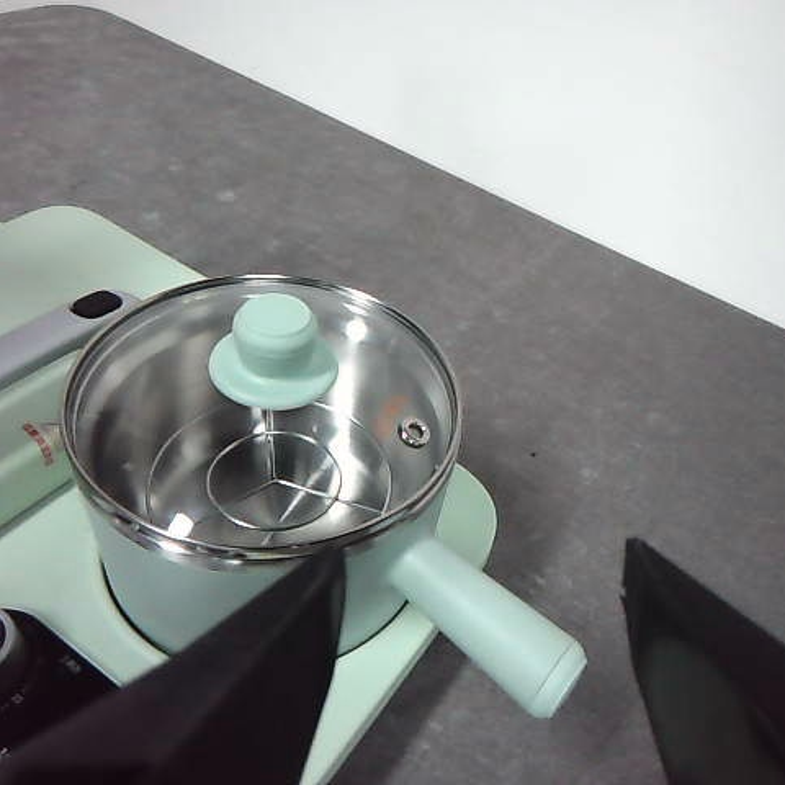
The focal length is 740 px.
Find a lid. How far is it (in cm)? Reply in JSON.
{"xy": [314, 437], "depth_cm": 33.5}
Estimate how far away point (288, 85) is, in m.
0.839
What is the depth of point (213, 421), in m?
0.340
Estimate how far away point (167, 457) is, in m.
0.333
